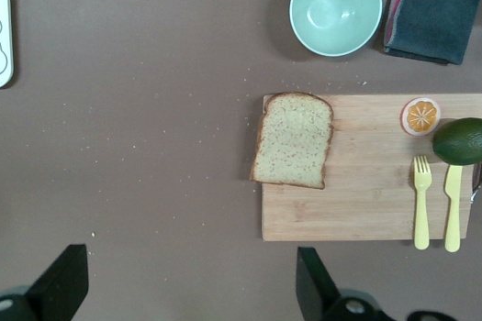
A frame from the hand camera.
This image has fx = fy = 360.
Q: can u tell if the darker bread slice at pixel (295,133) is left or right of gripper
A. left
B. right
A: B
Q: Report the distance the darker bread slice at pixel (295,133) lies ahead of the fingertips along the gripper's heading.
A. 4 inches
B. 2 inches
C. 14 inches
D. 8 inches
A: C
